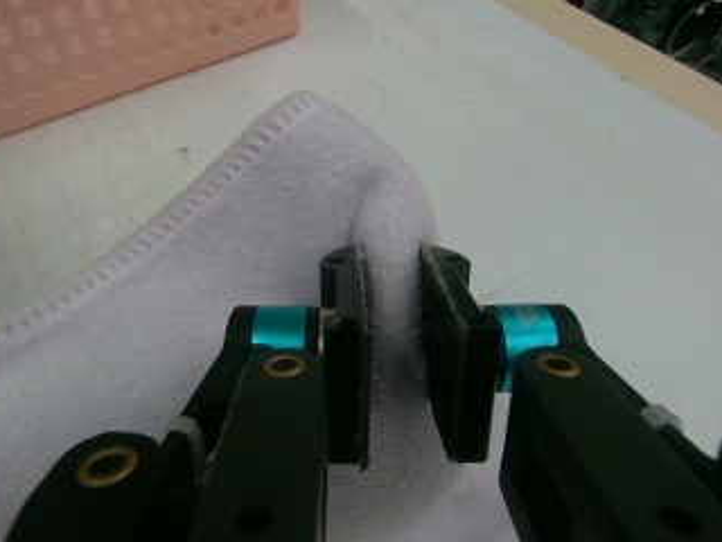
how far between the spot at pixel column 28, row 91 and the spot at pixel column 411, row 224
A. 15 cm
B. 42 cm
C. 25 cm
C.
Measured from the camera, is the spot at pixel column 423, row 116 farther than the spot at pixel column 411, row 224?
A. No
B. Yes
B.
Which is further off, the spot at pixel column 222, row 222 or the spot at pixel column 28, row 91?
A. the spot at pixel column 28, row 91
B. the spot at pixel column 222, row 222
A.
Give me the range from the camera to the spot at pixel column 59, row 339.
A. 6 cm
B. 13 cm
C. 3 cm
D. 1 cm
B.
Distance from camera to the spot at pixel column 89, row 82 minus distance to the spot at pixel column 558, row 509: what is it?
A. 41 cm
B. 79 cm
C. 11 cm
D. 21 cm
D.
